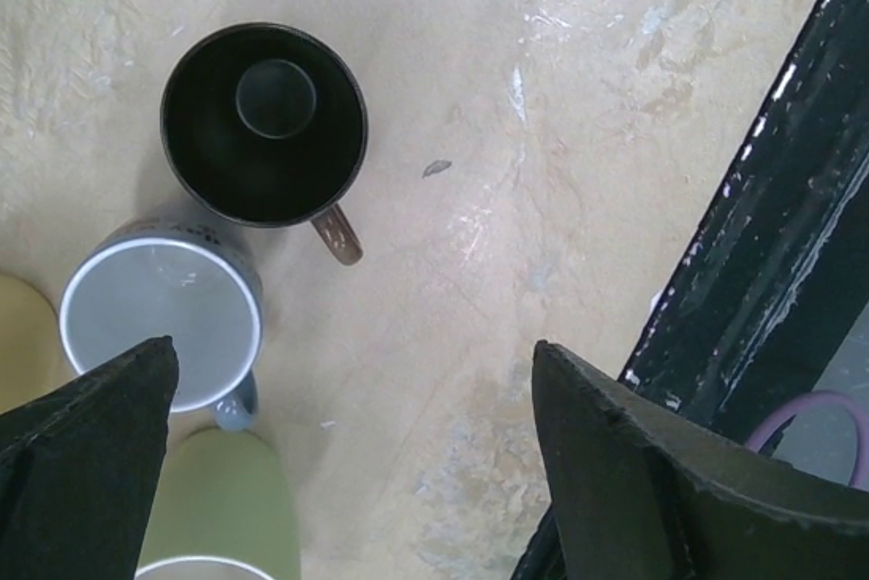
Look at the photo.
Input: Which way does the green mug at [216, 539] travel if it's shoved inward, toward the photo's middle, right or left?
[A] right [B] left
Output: [A] right
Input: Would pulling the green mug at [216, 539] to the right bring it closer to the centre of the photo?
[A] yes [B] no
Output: [A] yes
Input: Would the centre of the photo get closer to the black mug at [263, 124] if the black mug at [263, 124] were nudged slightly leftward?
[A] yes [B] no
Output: [B] no
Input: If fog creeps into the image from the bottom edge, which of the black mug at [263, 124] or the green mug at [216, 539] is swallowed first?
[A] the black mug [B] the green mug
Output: [B] the green mug
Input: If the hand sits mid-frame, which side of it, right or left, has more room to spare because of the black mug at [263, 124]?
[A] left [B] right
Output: [B] right
